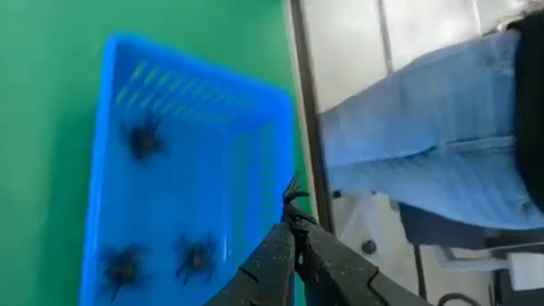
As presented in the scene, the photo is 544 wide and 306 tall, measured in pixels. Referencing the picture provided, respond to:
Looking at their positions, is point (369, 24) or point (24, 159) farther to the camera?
point (369, 24)

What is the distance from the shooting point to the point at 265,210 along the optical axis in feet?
0.72

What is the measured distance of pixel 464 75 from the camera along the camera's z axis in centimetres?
67.0

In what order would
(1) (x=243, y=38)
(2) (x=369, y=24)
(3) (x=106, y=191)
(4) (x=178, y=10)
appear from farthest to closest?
(2) (x=369, y=24) > (1) (x=243, y=38) > (4) (x=178, y=10) > (3) (x=106, y=191)

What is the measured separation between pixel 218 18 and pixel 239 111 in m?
0.09

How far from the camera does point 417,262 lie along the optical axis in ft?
6.29

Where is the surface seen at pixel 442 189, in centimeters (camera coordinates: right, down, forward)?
(33.5, 7.1, 71.7)

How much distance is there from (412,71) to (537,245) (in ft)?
2.60

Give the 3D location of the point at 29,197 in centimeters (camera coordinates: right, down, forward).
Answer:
(-11.9, 2.2, 17.5)

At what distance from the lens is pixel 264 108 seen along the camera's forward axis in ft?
0.75

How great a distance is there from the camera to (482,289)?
2396 millimetres

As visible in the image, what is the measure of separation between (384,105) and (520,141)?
0.26 metres

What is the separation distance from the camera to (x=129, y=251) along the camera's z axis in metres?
0.20

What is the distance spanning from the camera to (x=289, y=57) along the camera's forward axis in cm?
32.8

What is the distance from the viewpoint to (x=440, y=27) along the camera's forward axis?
282.6 centimetres

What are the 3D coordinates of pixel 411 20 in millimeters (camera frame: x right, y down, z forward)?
(927, -876, 2500)

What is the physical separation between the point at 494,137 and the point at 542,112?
0.08 meters

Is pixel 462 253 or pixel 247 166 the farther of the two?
pixel 462 253

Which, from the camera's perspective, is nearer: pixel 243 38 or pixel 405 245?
pixel 243 38

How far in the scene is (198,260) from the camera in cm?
22.2

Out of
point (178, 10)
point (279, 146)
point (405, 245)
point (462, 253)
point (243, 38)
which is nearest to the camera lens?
point (279, 146)

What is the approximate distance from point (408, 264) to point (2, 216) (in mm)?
1960

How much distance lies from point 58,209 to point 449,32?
3.28 meters
